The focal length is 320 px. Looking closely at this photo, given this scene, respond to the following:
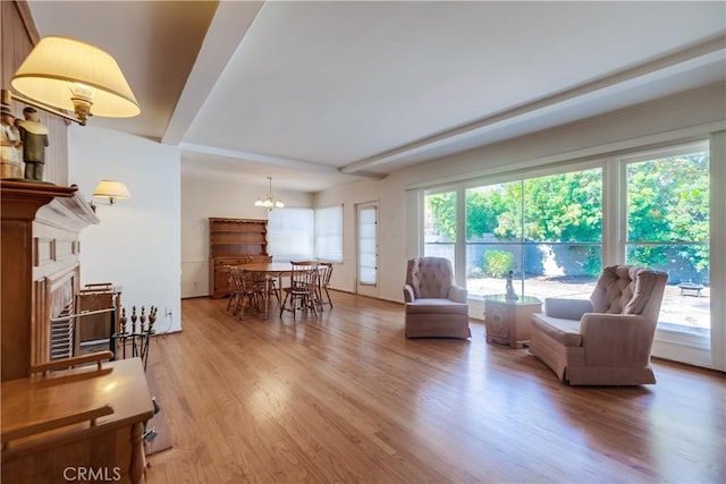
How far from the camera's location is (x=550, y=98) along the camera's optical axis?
318 cm

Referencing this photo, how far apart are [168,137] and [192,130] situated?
29 centimetres

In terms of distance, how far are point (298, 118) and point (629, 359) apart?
3.93 meters

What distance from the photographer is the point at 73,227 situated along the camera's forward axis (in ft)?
7.89

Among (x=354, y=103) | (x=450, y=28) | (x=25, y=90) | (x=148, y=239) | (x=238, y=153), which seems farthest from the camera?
(x=238, y=153)

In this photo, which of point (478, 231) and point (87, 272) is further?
point (478, 231)

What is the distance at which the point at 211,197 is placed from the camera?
7.28 meters

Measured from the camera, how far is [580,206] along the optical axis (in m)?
3.94

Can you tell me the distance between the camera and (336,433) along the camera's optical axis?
2051 millimetres

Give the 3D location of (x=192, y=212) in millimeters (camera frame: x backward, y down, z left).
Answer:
(-7055, -646, 3738)

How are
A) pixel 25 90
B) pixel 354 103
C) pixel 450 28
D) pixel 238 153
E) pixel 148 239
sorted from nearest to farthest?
1. pixel 25 90
2. pixel 450 28
3. pixel 354 103
4. pixel 148 239
5. pixel 238 153

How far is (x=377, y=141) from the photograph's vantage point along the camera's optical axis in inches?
180

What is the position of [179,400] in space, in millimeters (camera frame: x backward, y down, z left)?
(-2469, 1217, 1404)

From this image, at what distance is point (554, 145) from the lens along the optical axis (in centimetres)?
407

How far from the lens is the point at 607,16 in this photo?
2025 mm

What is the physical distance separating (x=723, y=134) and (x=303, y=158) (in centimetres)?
503

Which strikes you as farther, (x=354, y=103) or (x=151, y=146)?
(x=151, y=146)

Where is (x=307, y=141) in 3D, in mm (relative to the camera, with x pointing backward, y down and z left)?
(-4539, -1422, 775)

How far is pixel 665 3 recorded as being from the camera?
75.9 inches

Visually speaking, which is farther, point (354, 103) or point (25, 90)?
point (354, 103)

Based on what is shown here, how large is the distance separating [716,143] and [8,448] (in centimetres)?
491

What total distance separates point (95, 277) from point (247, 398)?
2822mm

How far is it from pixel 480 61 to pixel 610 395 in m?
2.84
